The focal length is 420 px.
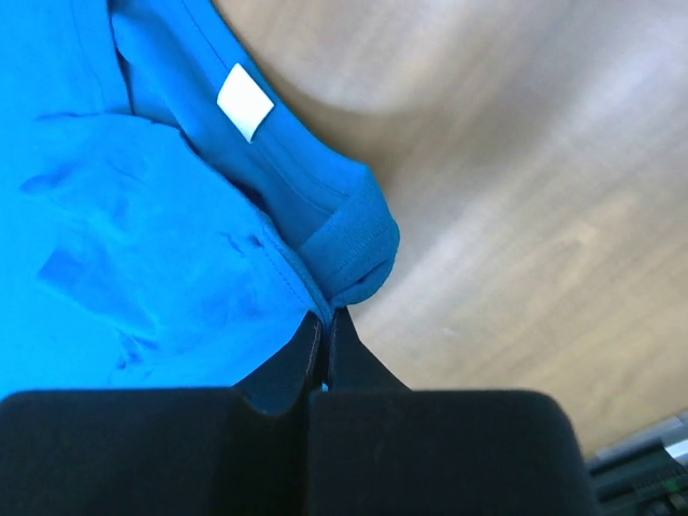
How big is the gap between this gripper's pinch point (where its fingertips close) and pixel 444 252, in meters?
0.09

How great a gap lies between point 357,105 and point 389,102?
0.58 inches

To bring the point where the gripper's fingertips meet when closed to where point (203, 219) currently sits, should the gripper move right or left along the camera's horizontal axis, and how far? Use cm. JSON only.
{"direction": "left", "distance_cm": 6.9}

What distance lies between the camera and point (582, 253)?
0.20m

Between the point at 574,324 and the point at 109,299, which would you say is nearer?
the point at 574,324

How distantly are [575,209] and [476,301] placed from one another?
0.217 ft

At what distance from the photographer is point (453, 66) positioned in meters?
0.17

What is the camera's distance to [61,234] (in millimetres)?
262

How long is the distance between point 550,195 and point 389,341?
0.12 metres

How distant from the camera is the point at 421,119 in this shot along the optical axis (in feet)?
0.61

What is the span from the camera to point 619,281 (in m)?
0.20

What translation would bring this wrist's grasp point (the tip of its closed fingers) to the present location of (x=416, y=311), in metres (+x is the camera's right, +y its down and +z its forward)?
(0.045, 0.009, 0.086)

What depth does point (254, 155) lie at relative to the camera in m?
0.20

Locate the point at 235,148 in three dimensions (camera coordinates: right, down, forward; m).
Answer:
(-0.053, -0.054, 0.203)

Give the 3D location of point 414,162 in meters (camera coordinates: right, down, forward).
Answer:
(0.031, -0.045, 0.195)

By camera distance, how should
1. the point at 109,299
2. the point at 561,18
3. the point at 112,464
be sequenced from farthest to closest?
the point at 109,299
the point at 561,18
the point at 112,464

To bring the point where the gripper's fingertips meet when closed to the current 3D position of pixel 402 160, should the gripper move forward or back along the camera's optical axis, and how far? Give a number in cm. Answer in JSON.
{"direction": "forward", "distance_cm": 4.7}

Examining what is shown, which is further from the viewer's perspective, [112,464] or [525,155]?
[525,155]

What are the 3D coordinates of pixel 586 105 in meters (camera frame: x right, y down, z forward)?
(0.096, -0.062, 0.167)

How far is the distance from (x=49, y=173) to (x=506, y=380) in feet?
0.94

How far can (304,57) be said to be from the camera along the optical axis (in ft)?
0.61

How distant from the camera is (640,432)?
0.24 metres

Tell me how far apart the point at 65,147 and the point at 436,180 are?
20.1 centimetres

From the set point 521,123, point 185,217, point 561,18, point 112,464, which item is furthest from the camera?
point 185,217

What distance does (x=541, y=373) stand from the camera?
235 millimetres

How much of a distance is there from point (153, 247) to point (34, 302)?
136 mm
